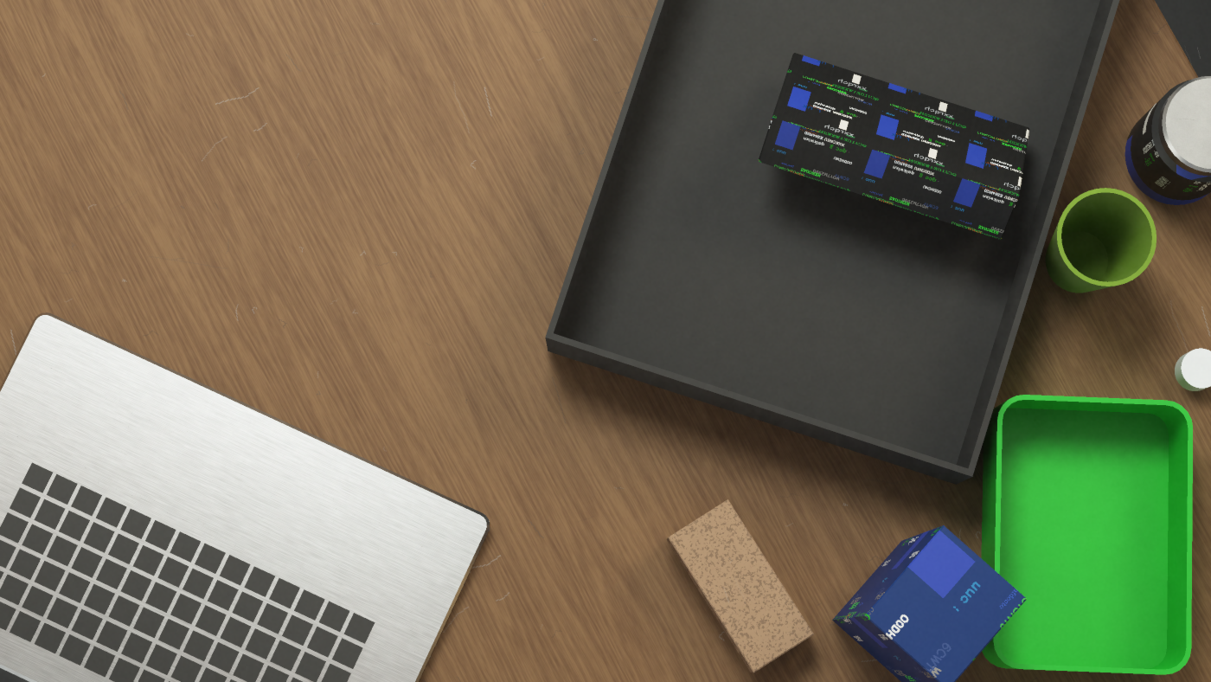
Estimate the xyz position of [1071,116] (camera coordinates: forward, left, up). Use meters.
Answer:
(1.658, -0.323, 0.156)

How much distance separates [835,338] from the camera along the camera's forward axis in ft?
5.505

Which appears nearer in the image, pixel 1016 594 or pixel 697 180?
pixel 1016 594

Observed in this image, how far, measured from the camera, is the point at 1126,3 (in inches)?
67.41

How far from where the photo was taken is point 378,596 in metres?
1.646

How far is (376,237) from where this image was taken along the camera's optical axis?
5.544 feet

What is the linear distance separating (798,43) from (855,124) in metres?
0.109

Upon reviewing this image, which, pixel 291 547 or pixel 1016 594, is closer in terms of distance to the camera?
pixel 1016 594

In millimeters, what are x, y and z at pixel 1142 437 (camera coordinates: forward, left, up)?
(1669, -375, -67)

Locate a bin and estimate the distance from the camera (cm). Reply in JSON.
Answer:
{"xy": [1091, 532], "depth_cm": 166.1}

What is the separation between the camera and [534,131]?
1.700 m

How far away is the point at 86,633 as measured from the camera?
5.385 feet

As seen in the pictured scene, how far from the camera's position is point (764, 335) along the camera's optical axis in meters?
1.678

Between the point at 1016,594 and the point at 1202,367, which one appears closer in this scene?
the point at 1016,594

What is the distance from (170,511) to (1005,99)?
654 mm

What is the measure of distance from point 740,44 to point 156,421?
0.490m

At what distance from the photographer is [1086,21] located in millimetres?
1707

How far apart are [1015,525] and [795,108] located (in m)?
0.328

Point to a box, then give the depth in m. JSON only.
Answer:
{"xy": [929, 608], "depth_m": 1.449}
